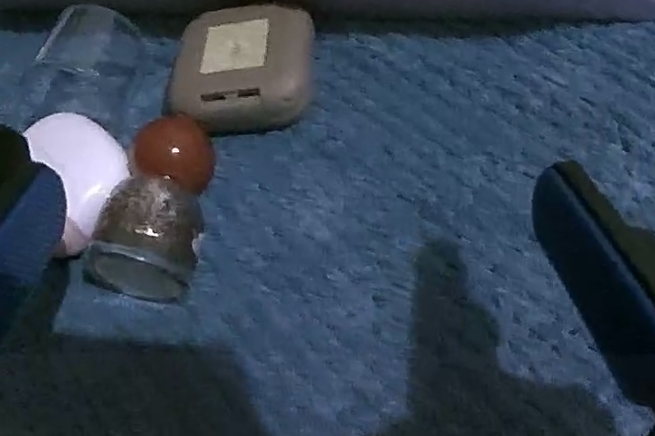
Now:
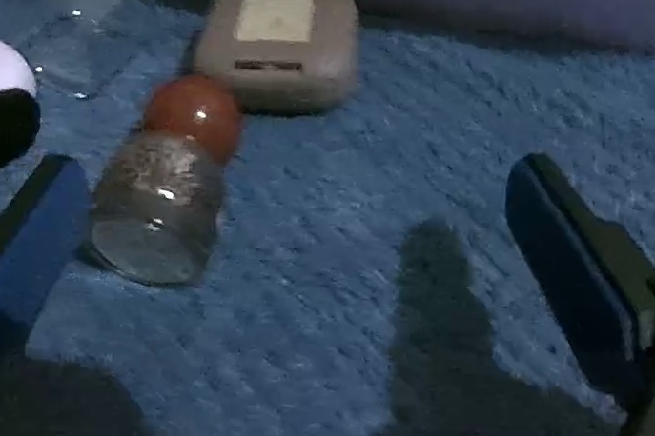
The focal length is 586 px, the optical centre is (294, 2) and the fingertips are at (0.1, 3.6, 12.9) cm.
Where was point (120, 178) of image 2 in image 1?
[110, 221]
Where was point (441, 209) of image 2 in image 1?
[398, 209]
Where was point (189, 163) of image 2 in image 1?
[163, 201]
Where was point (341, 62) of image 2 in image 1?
[297, 79]
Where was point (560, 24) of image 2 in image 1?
[510, 6]
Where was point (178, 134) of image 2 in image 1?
[156, 175]
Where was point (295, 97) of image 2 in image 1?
[260, 118]
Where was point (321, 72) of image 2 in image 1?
[279, 93]
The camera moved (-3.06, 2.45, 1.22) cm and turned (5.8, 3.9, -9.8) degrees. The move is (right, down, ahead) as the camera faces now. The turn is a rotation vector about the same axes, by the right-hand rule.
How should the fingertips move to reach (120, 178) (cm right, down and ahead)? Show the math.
Match in image 1: (110, 221)
Lens distortion: too large to triangulate
Estimated depth: about 12.4 cm
Right of the camera: about -3.9 cm
Down from the camera: about 4.0 cm
From the fingertips = (right, down, depth) - fingertips = (-3.9, 4.0, 12.4) - (0.1, 3.6, 12.9) = (-4.0, 0.4, -0.5) cm
If I closed now, would that point be between the fingertips? maybe
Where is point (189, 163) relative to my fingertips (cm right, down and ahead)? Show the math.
Match in image 1: (163, 201)
Lens distortion: large, but it mostly cancels out here
Corrected for the turn = (163, 201) rotated by (-5.8, -3.9, 9.8) degrees = (75, 244)
Disparity in x = 75 - 189 = -114 px
Pixels from centre = 75 - 294 = -219 px
Depth = (focal length * move right - pixels from centre * move ahead) / disparity = (586 * (-3.06) - (-219) * 1.22) / (-114) = (-1793.16 - (-267.18)) / (-114) = -1525.98 / (-114) = 13.4 cm
Right of the camera: about -2.5 cm
Down from the camera: about 3.8 cm
From the fingertips = (right, down, depth) - fingertips = (-2.5, 3.8, 13.4) - (0.1, 3.6, 12.9) = (-2.6, 0.2, 0.5) cm
If I closed now, would that point be between the fingertips? maybe
